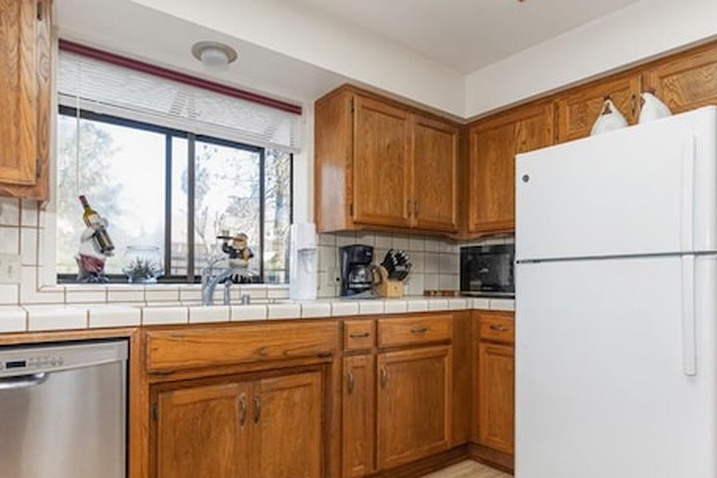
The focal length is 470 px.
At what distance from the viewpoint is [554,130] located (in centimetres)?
276

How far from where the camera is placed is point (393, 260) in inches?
120

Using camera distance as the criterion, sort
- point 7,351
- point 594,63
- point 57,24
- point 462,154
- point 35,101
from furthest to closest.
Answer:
point 462,154 → point 594,63 → point 57,24 → point 35,101 → point 7,351

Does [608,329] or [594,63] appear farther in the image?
[594,63]

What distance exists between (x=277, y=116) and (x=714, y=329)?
90.4 inches

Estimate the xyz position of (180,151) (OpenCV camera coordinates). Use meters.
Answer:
(-0.93, -0.45, 2.50)

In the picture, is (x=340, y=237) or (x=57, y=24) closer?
(x=57, y=24)

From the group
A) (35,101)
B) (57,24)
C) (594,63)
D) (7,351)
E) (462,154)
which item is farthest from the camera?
(462,154)

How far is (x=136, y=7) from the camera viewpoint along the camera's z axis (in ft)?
6.30

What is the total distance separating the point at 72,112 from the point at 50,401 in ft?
4.44

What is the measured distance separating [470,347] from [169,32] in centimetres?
219

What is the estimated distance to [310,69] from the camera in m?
2.47

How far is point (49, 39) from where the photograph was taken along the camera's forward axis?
178 cm

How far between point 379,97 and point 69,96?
61.2 inches

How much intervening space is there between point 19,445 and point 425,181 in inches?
93.4

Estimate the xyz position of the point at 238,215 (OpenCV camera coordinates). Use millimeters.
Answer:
(-676, -126, 2681)

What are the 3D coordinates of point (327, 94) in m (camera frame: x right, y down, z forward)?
(-0.18, -0.82, 2.78)

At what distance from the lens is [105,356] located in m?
1.53

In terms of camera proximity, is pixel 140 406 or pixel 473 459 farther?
pixel 473 459

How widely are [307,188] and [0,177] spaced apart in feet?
5.02

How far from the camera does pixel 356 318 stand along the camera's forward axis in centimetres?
223

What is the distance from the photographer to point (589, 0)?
2.36 metres

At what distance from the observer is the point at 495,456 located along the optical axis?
260cm
